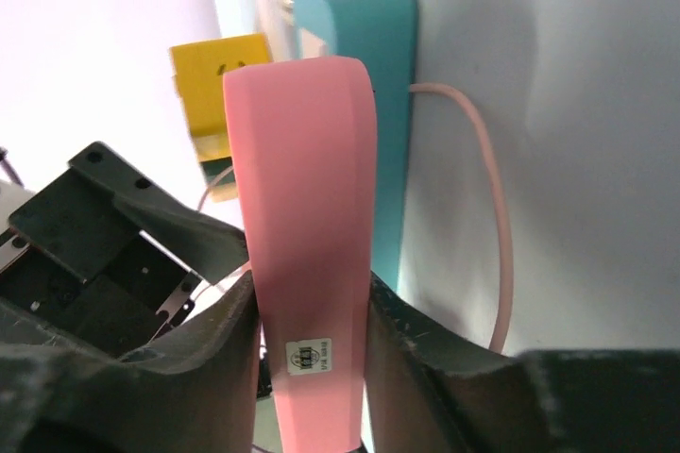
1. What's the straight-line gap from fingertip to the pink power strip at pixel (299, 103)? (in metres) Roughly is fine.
0.08 m.
